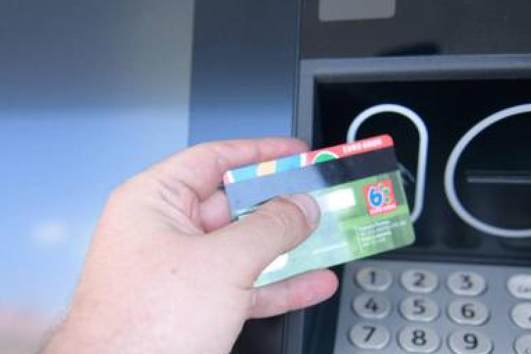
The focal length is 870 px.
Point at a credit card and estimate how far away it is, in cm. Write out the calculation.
Pixel: (340, 199)
Edge pixels: (230, 210), (405, 199)
Apparent size = √((405 − 230)² + (210 − 199)²) = 175 px
Actual size ≈ 8.7 cm
Distance from the camera = focal length × actual size ÷ apparent size = 870 × 8.7 ÷ 175 = 43.3 cm
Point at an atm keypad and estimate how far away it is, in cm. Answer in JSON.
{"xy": [465, 338], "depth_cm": 43.0}
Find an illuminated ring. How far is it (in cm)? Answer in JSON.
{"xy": [519, 111], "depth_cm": 42.6}
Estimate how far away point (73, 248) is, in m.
0.49
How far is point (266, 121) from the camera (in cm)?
46.3
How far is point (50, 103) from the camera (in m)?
0.52
